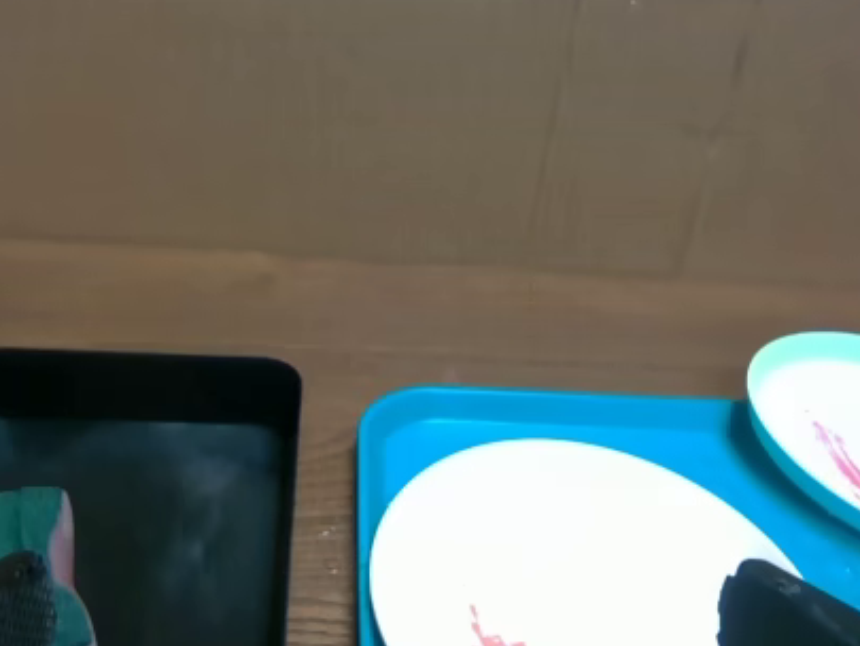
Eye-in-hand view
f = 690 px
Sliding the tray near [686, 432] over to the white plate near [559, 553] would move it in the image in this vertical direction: down.
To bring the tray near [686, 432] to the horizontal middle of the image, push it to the left.
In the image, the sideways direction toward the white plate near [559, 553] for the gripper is right.
